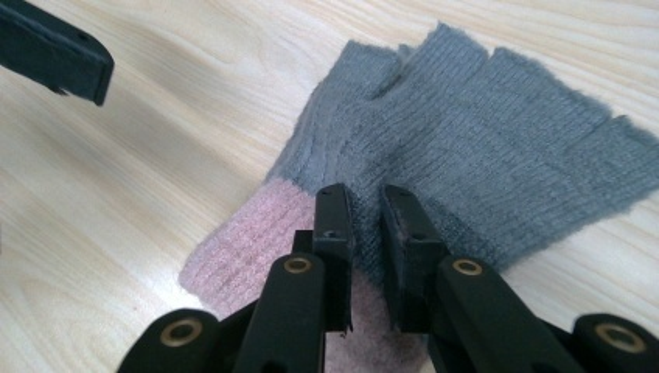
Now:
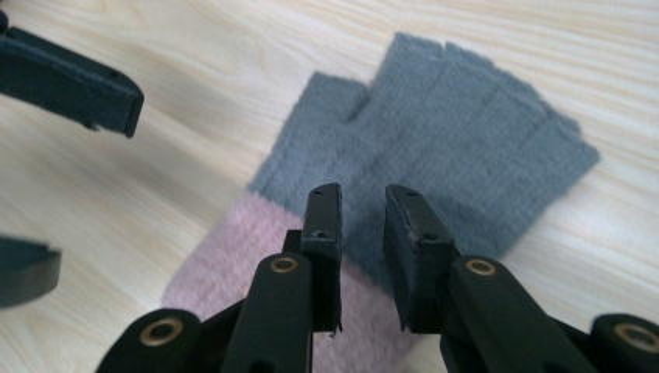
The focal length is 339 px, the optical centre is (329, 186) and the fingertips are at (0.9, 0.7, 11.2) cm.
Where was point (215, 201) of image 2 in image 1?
[210, 183]
